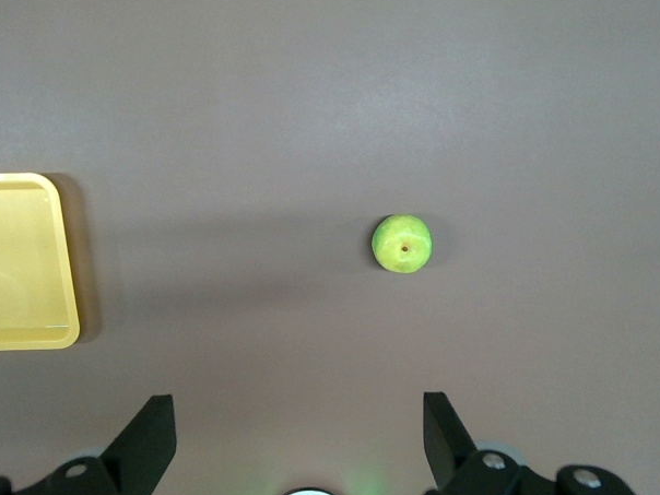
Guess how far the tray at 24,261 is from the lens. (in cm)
62.9

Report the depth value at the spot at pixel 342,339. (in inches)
26.1

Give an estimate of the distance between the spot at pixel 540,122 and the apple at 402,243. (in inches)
10.4

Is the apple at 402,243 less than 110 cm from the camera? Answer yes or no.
yes

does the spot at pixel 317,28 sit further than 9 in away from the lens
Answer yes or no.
yes

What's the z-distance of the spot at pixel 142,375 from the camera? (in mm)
675

